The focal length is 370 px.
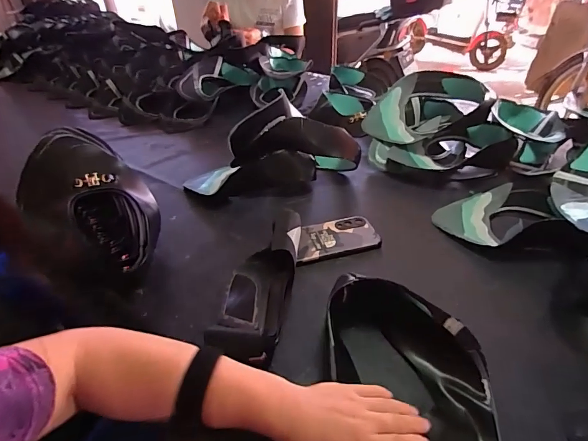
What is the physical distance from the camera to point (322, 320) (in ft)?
1.589

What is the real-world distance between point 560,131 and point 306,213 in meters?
0.528

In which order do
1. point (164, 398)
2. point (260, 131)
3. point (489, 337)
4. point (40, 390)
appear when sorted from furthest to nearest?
point (260, 131), point (489, 337), point (164, 398), point (40, 390)

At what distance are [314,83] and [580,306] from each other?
1032 mm

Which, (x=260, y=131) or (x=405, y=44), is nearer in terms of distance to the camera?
(x=260, y=131)

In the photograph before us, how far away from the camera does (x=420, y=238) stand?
0.604 m

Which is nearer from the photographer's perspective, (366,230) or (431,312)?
(431,312)

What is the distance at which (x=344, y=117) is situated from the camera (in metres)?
0.908

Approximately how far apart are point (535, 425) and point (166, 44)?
1.418 meters

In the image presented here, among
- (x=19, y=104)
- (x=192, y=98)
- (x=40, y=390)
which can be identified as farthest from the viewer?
(x=19, y=104)

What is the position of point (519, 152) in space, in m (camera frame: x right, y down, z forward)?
(0.478, -0.145, 0.797)

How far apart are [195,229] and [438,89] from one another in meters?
0.585

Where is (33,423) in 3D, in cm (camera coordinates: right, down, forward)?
(-17.8, 13.8, 25.5)

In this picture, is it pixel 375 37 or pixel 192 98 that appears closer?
pixel 192 98

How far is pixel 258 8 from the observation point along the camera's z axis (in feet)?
5.093

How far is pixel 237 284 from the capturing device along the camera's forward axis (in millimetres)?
524

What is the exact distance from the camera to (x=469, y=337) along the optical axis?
1.339 ft

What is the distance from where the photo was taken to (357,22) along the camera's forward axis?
8.324 ft

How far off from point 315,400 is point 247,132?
1.596 ft

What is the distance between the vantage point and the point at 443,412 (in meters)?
0.373

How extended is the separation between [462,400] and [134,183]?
0.550 metres

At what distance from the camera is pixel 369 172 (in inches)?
30.42

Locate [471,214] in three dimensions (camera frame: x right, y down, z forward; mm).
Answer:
(298, -10, 632)
